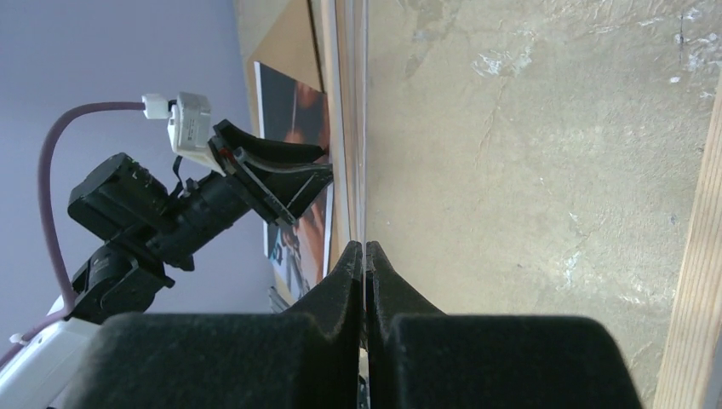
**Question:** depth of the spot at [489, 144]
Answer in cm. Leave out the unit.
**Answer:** 24.6

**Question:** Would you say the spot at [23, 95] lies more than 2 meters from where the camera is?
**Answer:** No.

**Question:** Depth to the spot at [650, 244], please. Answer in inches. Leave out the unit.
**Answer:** 6.9

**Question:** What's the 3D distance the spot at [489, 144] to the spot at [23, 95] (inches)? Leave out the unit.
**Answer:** 30.1

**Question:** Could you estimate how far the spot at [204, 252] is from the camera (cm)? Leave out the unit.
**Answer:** 78.3

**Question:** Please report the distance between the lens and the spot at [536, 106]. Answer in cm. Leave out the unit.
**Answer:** 21.2

